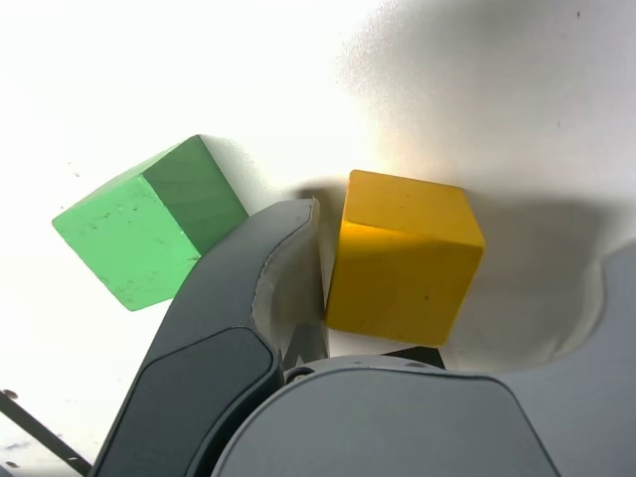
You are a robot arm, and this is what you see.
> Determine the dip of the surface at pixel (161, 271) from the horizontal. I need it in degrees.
1
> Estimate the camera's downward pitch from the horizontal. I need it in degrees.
58
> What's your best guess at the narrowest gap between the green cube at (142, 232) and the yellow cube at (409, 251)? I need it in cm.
3.7
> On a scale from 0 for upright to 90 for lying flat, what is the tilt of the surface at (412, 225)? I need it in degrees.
1
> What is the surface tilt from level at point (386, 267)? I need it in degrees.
4
